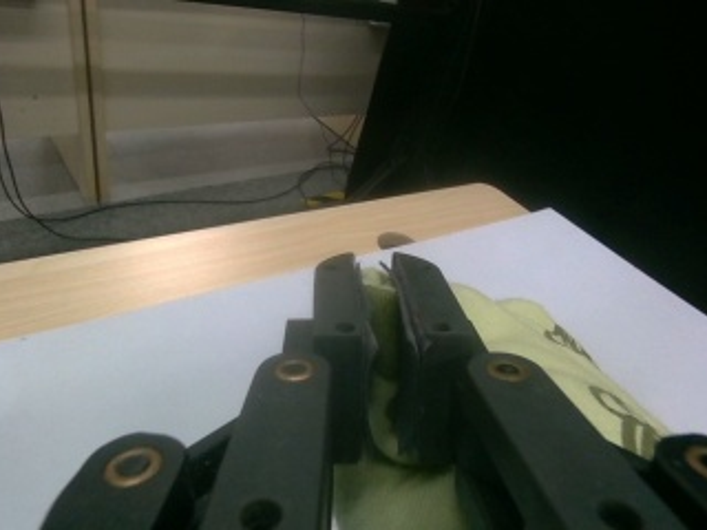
what depth is the cloth seen at (531,332) at
Use millimeters. Return JSON.
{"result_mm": 114}

Distance from camera to the point at (381,138): does it exceed 700 millimetres? Return JSON.
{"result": true}

What's the camera depth reading for the point at (586,208), in millimeters? Return JSON.
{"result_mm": 1093}

How far is the point at (5,186) from me, looking through this camera, in millimeters? Return JSON.
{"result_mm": 1279}

quick check: the point at (47,25) or the point at (204,199) closer to cam? Return JSON.
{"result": "point at (47,25)"}

How far away does the point at (670,221) sit from the point where this was shot, in millimeters? Return JSON.
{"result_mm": 932}

